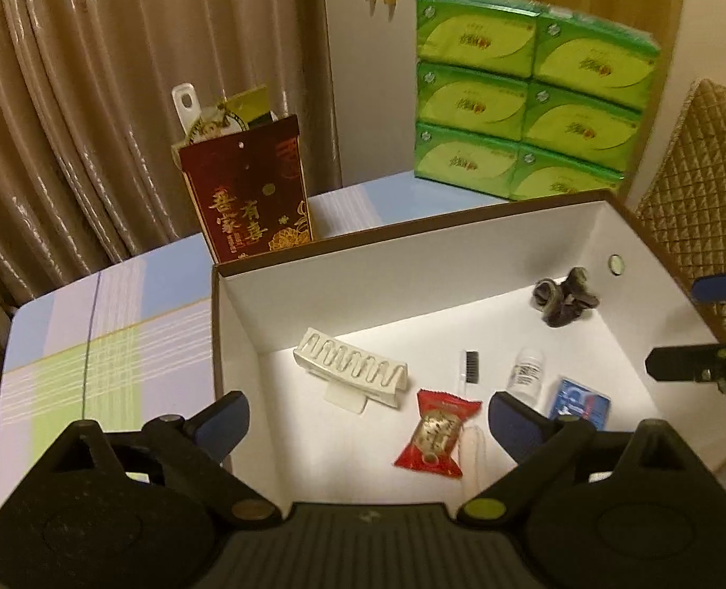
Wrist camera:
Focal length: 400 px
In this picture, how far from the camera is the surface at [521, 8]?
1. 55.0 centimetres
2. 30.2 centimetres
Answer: 2
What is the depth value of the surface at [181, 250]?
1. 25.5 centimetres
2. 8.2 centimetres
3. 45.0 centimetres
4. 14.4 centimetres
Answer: 3
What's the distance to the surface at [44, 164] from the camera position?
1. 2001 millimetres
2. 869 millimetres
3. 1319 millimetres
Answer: 2
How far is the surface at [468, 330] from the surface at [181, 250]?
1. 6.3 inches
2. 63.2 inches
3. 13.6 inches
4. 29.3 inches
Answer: 3
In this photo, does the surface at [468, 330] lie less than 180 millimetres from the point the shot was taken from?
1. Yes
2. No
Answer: 2
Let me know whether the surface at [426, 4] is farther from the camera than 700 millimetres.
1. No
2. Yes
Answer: 1
